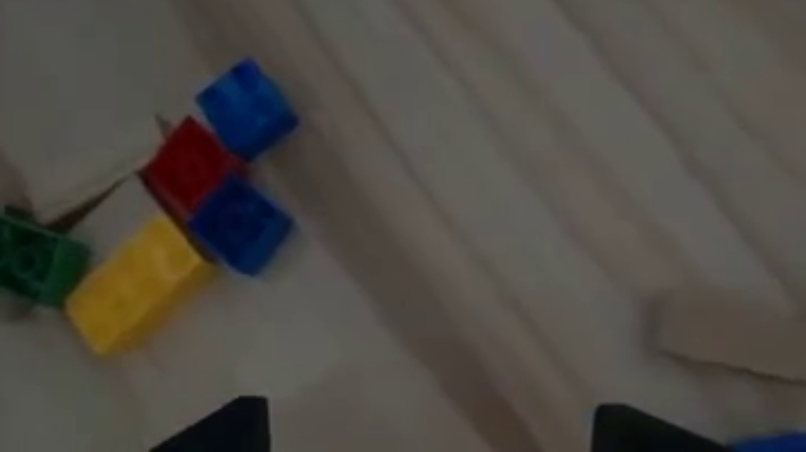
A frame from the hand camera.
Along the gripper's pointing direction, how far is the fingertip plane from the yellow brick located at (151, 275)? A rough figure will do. 21 centimeters.
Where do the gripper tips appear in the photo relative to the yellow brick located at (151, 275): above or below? Below.
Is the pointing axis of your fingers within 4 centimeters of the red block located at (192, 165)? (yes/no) No.
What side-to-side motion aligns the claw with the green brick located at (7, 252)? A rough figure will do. 17 centimeters to the left.
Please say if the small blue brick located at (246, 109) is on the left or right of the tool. Left.
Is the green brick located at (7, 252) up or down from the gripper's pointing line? Down.
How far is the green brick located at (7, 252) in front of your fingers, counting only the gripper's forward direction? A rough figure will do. 21 centimeters.
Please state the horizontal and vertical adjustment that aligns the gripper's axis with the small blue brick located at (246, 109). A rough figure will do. 7 centimeters to the left and 2 centimeters up.
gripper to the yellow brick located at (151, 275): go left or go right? Left.
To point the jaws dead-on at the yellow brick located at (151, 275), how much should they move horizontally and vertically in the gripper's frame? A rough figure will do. 11 centimeters to the left and 5 centimeters down.
